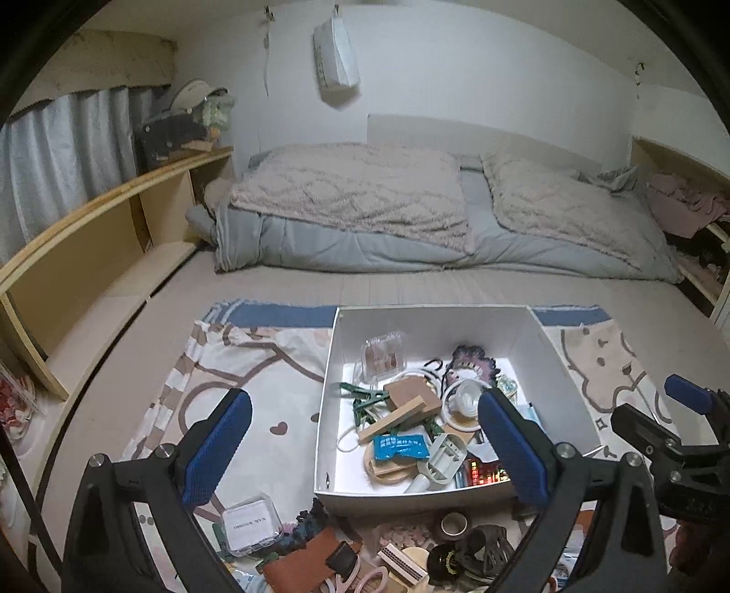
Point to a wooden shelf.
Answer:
[87,237]

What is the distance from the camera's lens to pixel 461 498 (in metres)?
0.207

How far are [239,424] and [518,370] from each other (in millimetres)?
440

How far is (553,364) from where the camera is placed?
31.1 centimetres

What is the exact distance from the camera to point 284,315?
1.732 feet

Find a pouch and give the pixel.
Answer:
(336,50)

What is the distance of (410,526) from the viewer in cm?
23.2

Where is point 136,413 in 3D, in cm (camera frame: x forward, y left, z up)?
(32.2, 36.8, -16.3)

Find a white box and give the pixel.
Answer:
(566,365)

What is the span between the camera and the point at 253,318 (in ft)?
1.705

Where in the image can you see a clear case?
[251, 525]

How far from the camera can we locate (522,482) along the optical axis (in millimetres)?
66

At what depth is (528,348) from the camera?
1.253 ft

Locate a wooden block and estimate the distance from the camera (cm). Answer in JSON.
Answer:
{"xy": [397, 418], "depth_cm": 32.4}

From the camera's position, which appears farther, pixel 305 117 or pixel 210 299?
pixel 305 117

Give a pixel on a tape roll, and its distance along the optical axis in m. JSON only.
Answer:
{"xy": [454, 525], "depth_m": 0.225}

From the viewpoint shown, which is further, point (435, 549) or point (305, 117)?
point (305, 117)

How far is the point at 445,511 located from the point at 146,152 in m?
1.276

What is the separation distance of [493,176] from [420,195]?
0.341m

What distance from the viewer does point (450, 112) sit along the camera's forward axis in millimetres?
818

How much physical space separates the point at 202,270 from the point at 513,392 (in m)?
0.789

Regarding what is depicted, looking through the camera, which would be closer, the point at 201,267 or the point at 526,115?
the point at 201,267

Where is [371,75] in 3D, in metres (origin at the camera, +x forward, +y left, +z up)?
(0.744, -0.030, 0.855)
